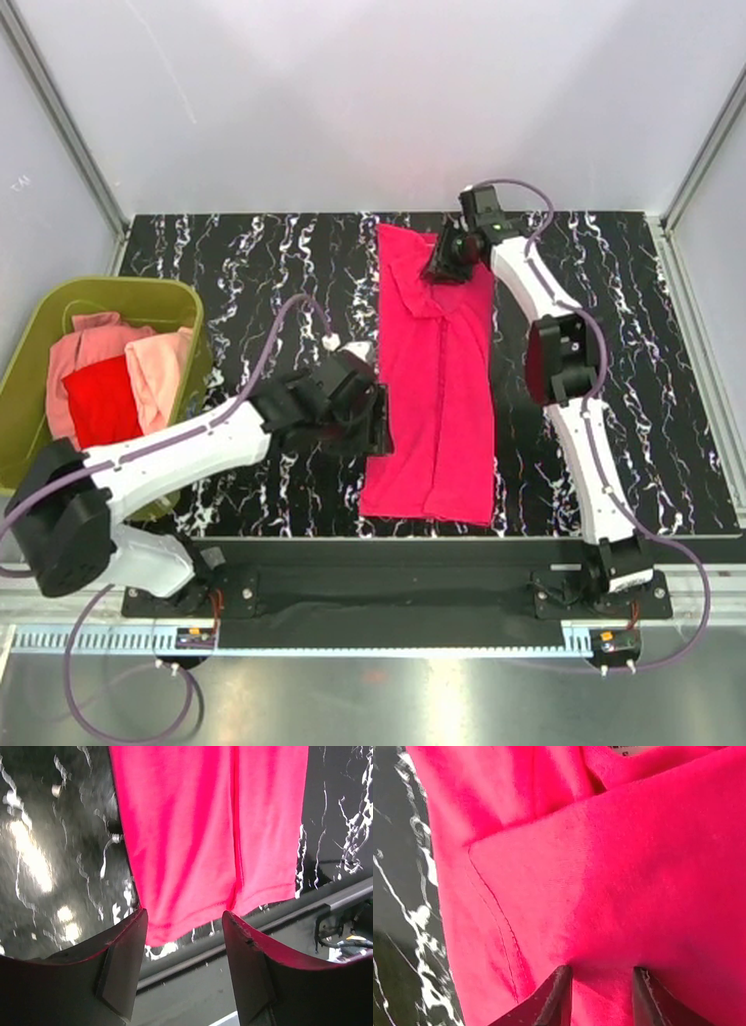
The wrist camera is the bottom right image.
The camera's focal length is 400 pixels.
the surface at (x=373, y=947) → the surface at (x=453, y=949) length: 11 cm
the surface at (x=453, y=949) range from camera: 20 cm
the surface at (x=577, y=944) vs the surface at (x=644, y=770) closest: The surface at (x=644, y=770)
